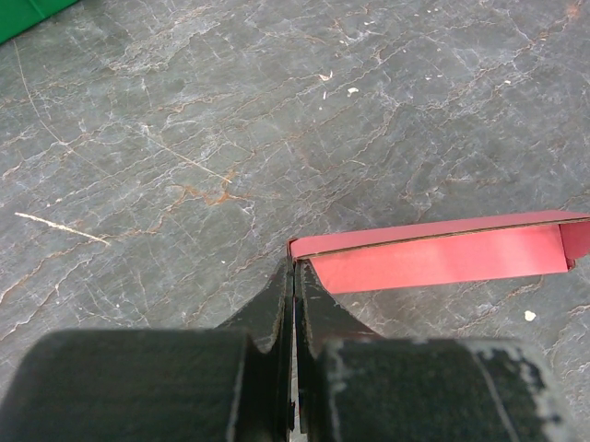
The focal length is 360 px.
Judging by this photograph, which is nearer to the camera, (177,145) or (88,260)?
(88,260)

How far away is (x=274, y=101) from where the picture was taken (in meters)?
0.28

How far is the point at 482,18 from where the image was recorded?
32.0 cm

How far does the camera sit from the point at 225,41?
0.30 meters

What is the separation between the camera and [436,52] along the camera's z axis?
30.4 centimetres

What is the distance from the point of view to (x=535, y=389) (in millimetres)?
31

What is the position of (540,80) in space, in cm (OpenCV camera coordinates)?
(20.0, -11.8, 29.8)

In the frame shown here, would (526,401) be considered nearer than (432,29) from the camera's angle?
Yes

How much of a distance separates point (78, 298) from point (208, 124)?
146 millimetres

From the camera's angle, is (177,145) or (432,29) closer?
(177,145)

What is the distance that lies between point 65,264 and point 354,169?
0.662 feet

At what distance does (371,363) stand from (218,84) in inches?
11.29

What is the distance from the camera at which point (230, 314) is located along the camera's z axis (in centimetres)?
22.2

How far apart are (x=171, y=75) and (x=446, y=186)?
227 mm

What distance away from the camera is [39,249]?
0.23m

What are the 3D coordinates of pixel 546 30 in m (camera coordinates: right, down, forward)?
(0.218, -0.170, 0.318)

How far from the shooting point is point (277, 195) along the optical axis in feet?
0.82
